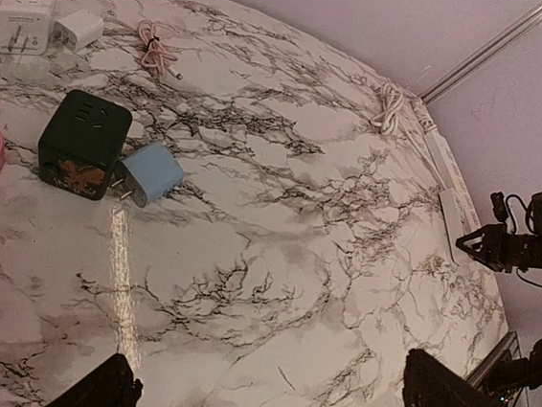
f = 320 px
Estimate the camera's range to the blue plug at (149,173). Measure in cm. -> 24.4 cm.
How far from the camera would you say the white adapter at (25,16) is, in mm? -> 202 mm.
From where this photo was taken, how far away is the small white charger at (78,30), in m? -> 0.258 m.
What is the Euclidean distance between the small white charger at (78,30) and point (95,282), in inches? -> 9.9 in.
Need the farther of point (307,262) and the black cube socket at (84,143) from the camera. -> Point (307,262).
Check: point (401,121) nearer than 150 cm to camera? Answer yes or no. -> Yes.
